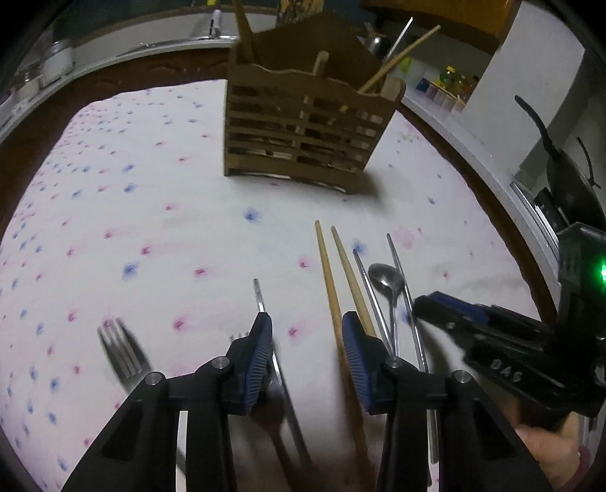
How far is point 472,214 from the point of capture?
1.034 feet

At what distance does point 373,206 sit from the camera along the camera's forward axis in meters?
0.245

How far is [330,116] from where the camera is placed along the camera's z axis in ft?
0.529

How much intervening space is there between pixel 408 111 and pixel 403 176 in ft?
1.437

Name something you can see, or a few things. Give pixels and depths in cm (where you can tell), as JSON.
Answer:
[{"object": "metal chopstick", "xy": [259, 296], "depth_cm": 15.8}, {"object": "green light", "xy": [604, 271]}]

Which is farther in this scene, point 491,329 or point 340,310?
point 340,310

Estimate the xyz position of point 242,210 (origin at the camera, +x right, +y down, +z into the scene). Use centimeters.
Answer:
(-5.6, -4.2, 19.6)

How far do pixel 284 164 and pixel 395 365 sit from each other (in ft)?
0.622

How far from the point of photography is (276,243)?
0.186 meters

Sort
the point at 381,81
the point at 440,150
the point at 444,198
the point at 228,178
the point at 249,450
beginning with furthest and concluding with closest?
1. the point at 440,150
2. the point at 444,198
3. the point at 228,178
4. the point at 381,81
5. the point at 249,450

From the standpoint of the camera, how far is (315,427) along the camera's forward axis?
0.118m

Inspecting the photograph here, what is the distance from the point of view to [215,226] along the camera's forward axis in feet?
0.590

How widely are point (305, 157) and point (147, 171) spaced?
0.557 ft

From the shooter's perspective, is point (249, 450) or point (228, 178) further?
point (228, 178)

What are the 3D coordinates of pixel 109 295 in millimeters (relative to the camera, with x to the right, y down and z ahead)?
(-144, 27, 123)

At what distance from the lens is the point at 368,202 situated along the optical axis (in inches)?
9.71

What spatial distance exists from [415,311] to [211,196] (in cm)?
20.2

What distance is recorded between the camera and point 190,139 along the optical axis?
0.235m
